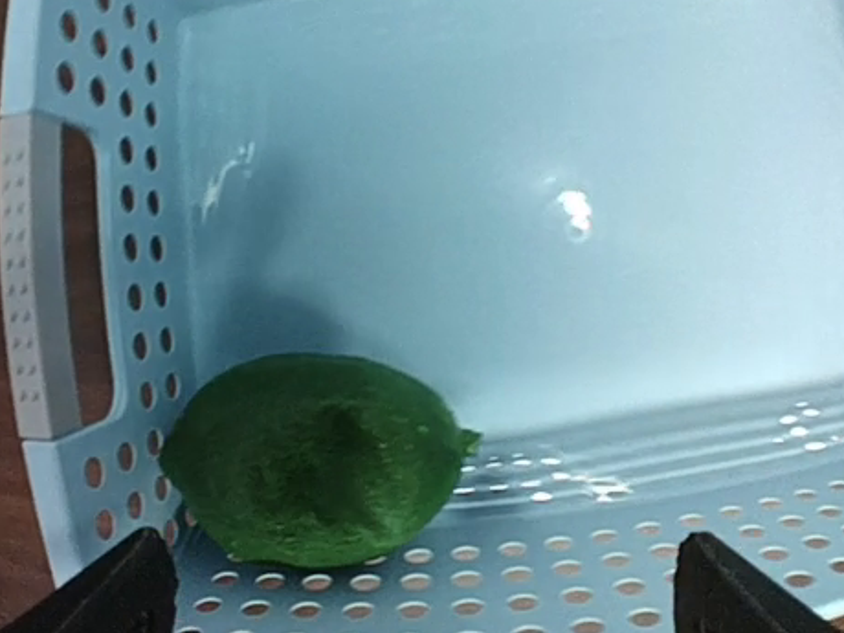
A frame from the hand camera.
side shift to align with the light-blue basket at pixel <549, 202>: 4.1 cm right
